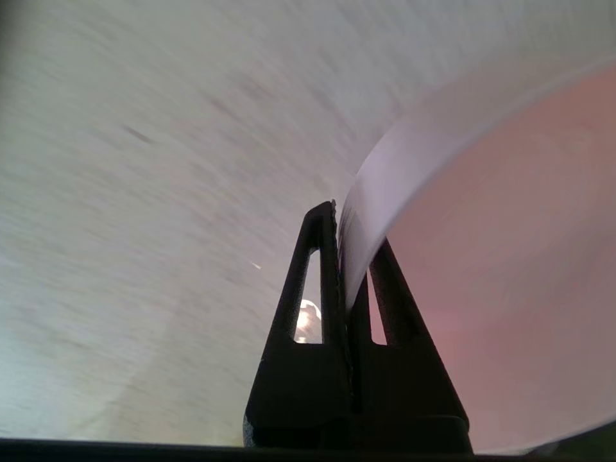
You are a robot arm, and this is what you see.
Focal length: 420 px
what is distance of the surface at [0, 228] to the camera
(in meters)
Roughly 0.160 meters from the viewpoint.
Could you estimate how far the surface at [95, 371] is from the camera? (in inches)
Around 7.5 inches.
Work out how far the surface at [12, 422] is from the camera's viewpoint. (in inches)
Roughly 8.1 inches.
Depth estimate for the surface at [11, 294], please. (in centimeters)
Approximately 16.9 centimeters.
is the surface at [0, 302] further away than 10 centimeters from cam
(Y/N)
Y
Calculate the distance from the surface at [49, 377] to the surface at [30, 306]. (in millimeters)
~41 millimeters
